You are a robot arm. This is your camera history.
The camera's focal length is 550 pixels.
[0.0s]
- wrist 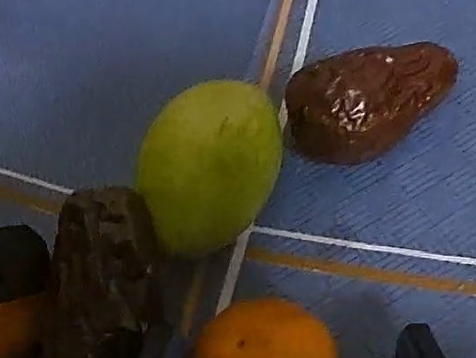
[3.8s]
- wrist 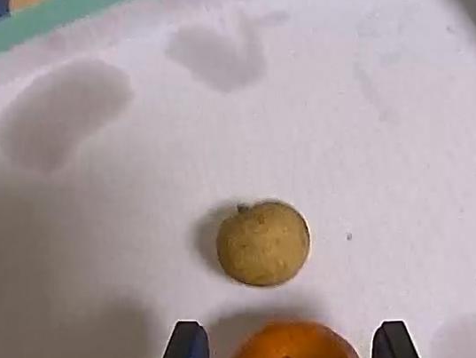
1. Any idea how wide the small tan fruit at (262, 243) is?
It measures about 27 mm.
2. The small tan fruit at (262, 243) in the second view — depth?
Estimated at 145 mm.
